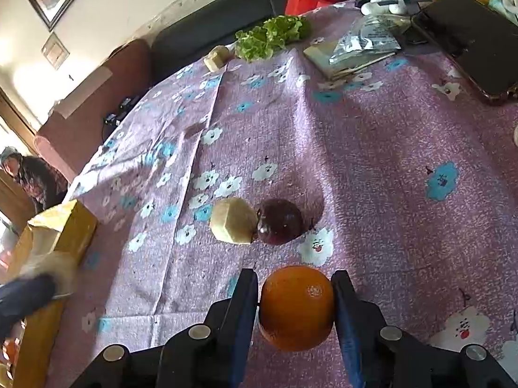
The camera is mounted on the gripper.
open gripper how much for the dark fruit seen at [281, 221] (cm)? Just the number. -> 2.6
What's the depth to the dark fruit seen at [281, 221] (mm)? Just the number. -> 164
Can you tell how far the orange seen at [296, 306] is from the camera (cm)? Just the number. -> 10.0
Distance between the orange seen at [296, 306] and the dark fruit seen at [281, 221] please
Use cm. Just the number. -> 7.0
